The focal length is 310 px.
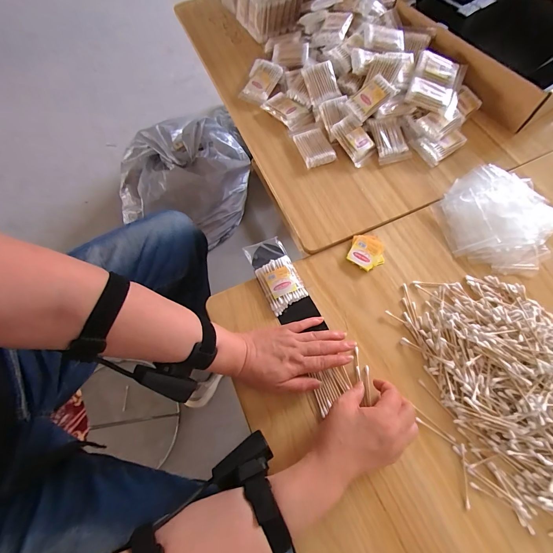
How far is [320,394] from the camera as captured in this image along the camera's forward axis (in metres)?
0.424

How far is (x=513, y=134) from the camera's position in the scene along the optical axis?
0.592m

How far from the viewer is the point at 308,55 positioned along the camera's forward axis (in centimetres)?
65.8

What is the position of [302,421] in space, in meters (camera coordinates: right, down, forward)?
(0.035, 0.196, 0.414)

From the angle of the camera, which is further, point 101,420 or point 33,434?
point 101,420

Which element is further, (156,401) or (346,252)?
(156,401)

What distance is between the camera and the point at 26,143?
140.2 cm

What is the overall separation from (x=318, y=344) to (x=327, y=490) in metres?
0.167

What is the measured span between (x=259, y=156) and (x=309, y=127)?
0.368 ft

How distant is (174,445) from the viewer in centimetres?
87.5

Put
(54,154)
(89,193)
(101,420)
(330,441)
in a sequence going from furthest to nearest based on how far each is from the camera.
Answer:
(54,154) → (89,193) → (101,420) → (330,441)

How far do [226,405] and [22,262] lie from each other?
2.642 ft

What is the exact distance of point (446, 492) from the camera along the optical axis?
38.0 cm

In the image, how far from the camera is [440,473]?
0.386m

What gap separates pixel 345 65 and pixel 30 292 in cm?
65.2

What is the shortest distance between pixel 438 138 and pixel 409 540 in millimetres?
613

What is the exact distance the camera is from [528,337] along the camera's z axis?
1.374 ft

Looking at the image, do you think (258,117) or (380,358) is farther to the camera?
(258,117)

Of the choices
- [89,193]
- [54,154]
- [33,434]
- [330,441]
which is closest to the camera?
[330,441]

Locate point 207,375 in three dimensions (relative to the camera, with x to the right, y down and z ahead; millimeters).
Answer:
(-183, 264, 820)

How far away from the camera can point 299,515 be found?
1.009ft

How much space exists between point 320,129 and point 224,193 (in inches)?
20.39

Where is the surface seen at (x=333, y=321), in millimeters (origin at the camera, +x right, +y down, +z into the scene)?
(86, 68, 464)
